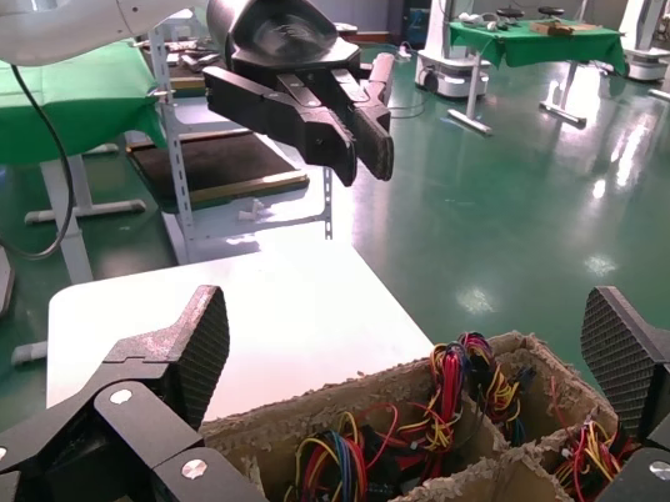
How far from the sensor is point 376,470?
0.439 m

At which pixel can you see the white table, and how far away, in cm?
[261,314], 97.3 cm

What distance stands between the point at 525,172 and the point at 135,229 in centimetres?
213.0

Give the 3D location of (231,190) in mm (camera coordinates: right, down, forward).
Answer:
(-331, -195, 1802)

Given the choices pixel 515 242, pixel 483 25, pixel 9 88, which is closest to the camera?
pixel 9 88

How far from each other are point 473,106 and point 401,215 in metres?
1.604

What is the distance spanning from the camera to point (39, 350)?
5.778ft

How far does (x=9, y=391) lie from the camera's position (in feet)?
5.368

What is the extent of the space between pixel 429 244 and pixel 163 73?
1.403 metres

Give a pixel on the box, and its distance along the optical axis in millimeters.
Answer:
[535, 463], 409 millimeters

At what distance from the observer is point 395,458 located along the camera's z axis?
452mm

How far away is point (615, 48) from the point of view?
370.1 cm

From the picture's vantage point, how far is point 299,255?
1128 mm

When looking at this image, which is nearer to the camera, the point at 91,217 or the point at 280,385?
the point at 280,385

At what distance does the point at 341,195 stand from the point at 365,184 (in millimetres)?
195

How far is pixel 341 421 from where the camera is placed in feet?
1.470

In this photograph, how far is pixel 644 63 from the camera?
4.921m

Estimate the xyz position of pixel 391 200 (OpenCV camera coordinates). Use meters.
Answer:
(0.298, -0.260, 2.817)

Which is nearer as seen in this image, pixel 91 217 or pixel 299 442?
pixel 299 442
